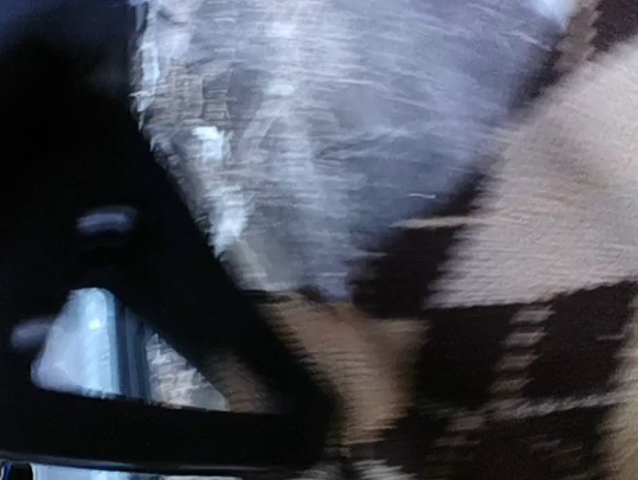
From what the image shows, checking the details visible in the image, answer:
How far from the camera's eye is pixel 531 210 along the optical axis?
7.2 cm

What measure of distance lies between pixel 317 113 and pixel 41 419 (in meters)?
0.097

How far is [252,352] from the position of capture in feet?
0.284

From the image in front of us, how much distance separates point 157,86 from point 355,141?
177 mm

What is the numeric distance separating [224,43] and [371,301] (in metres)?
0.131

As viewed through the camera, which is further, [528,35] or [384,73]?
[384,73]

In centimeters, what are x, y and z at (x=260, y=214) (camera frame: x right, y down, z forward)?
(-1.7, -0.7, 13.7)

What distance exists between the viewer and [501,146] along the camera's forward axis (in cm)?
7.8

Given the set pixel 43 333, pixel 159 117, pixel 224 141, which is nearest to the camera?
pixel 43 333

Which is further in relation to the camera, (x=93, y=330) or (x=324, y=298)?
(x=93, y=330)

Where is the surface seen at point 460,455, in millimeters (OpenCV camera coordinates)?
(25, 37, 74)

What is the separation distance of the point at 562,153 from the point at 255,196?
0.305 ft

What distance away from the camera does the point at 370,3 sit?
0.362 ft

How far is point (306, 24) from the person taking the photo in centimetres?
13.2

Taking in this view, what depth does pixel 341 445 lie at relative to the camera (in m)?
0.094

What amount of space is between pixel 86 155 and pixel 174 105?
156mm

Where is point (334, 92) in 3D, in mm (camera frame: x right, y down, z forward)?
(4, -37, 118)

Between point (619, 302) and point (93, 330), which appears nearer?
point (619, 302)

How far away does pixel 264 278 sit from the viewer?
13.1cm

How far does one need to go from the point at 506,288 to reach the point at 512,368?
0.50 inches

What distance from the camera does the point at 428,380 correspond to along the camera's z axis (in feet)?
0.272

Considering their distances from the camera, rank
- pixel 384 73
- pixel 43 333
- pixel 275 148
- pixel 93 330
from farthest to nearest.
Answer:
pixel 93 330 > pixel 275 148 > pixel 384 73 > pixel 43 333

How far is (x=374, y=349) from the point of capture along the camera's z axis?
0.095 metres
